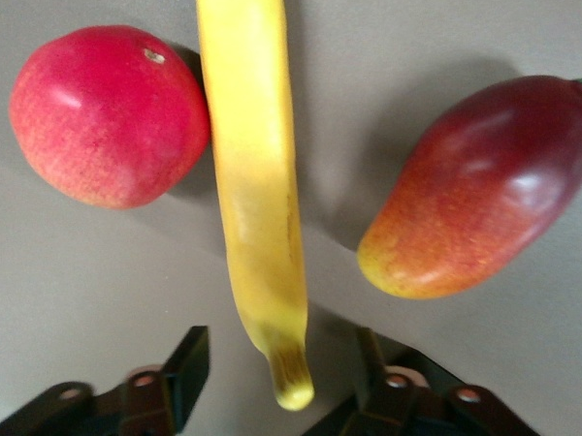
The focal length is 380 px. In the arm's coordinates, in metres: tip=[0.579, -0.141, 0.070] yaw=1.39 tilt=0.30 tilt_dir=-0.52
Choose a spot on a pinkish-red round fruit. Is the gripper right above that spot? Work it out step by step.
Pinkish-red round fruit: at (107, 114)
Where the gripper would land: (280, 357)
Offset right in the picture ≈ -0.061 m
Offset up in the picture ≈ 0.103 m
Picture right, in the arm's axes = (cos(yaw), sin(yaw)) = (cos(1.39), sin(1.39)) = (0.180, 0.984)
Picture up, in the arm's axes = (-sin(yaw), cos(yaw)) = (-0.984, 0.180)
Move = offset right × picture right + offset up × picture up = -0.061 × (0.180, 0.984) + 0.103 × (-0.984, 0.180) = (-0.112, -0.041) m
Goal = tip + move = (0.579, -0.141) + (-0.112, -0.041) = (0.467, -0.182) m
Distance to move = √((-0.112)² + (-0.041)²) = 0.119 m
Lined up (within 0.02 m)? 0.119 ≥ 0.02, so no
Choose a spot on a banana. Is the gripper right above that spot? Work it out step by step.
Banana: at (257, 193)
Where the gripper would land: (280, 357)
Offset right in the picture ≈ -0.014 m
Offset up in the picture ≈ 0.064 m
Picture right, in the arm's axes = (cos(yaw), sin(yaw)) = (cos(1.39), sin(1.39)) = (0.180, 0.984)
Picture up, in the arm's axes = (-sin(yaw), cos(yaw)) = (-0.984, 0.180)
Move = offset right × picture right + offset up × picture up = -0.014 × (0.180, 0.984) + 0.064 × (-0.984, 0.180) = (-0.065, -0.002) m
Goal = tip + move = (0.579, -0.141) + (-0.065, -0.002) = (0.514, -0.143) m
Distance to move = √((-0.065)² + (-0.002)²) = 0.065 m
Lined up (within 0.02 m)? 0.065 ≥ 0.02, so no
